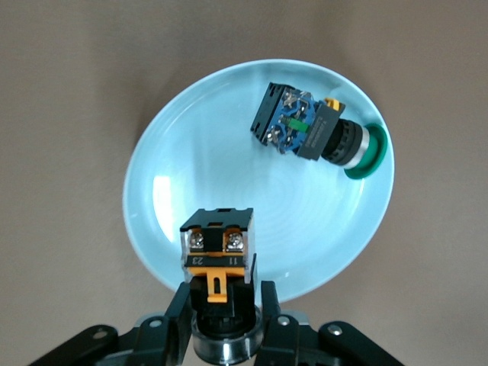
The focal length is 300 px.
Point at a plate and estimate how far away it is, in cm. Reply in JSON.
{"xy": [197, 159], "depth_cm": 19.3}
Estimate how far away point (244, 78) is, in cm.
17.1
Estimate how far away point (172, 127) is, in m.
0.177
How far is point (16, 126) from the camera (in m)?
0.164
